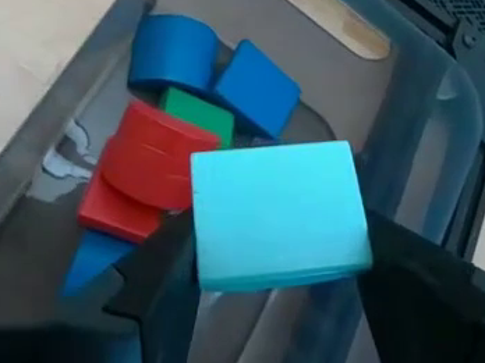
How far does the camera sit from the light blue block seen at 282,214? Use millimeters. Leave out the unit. 92
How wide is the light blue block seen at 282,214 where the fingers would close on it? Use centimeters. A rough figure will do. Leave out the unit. 4
